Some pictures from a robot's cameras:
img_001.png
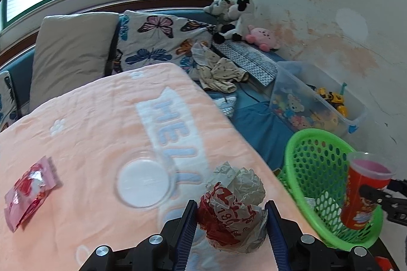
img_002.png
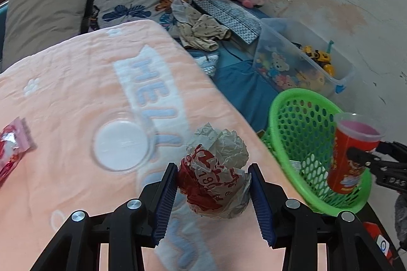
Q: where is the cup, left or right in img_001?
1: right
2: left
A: 1
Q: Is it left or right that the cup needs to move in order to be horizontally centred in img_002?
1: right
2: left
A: 2
